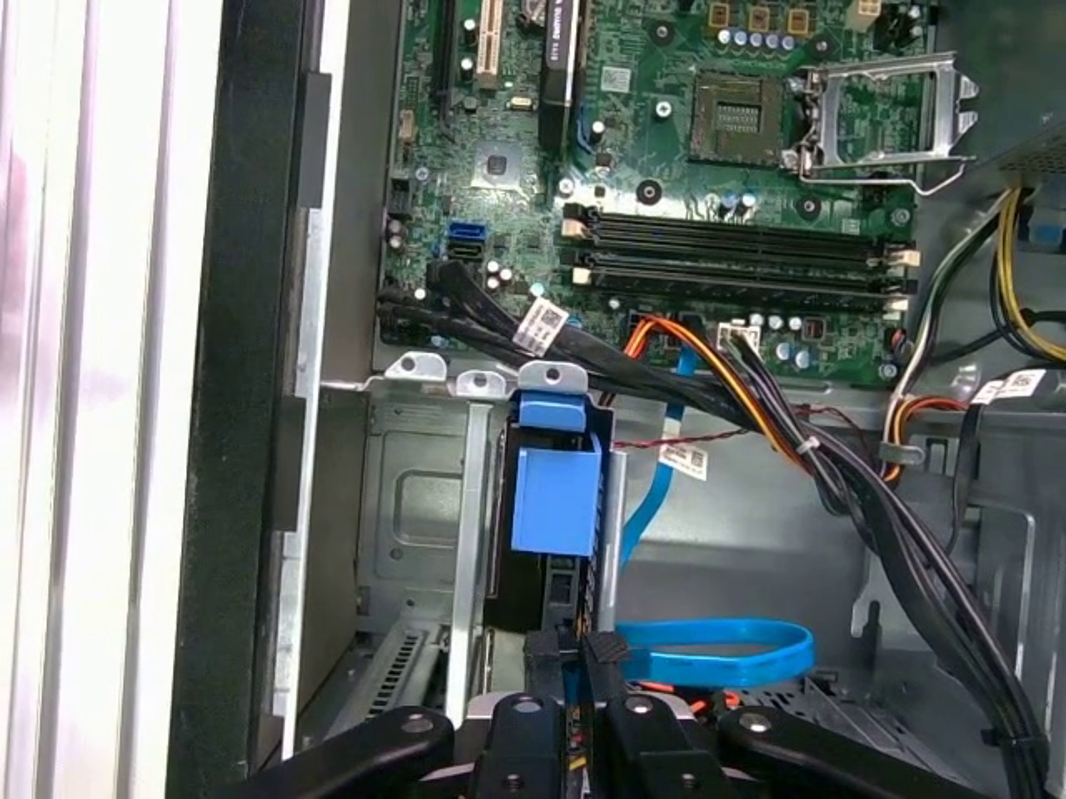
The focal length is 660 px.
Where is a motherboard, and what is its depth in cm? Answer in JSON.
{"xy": [602, 153], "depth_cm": 30.9}
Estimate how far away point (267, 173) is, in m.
0.15
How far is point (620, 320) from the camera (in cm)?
30.5
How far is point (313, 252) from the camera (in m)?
0.16
